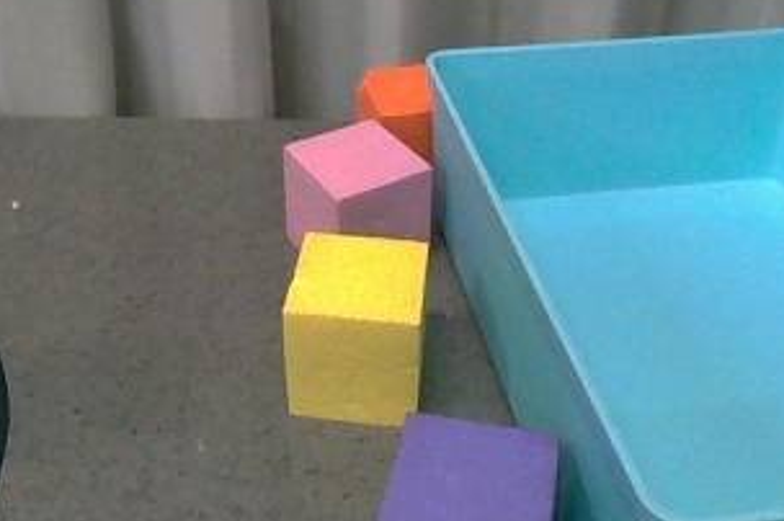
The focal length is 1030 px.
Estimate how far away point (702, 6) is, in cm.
70.8
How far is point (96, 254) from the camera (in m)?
0.581
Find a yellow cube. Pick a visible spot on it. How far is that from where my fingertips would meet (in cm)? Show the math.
Where the fingertips would meet: at (404, 372), depth ≈ 10.0 cm
Yellow cube: at (354, 310), depth ≈ 43.8 cm
Forward = object depth - fingertip depth = 43.8 - 10.0 = 33.8 cm
Right of the fingertips ≈ 0.5 cm
Down from the fingertips ≈ 5.0 cm
Total distance = √(forward² + right² + down²) = √(33.8² + 0.5² + 5.0²) = 34.2 cm
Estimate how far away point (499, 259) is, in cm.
45.5
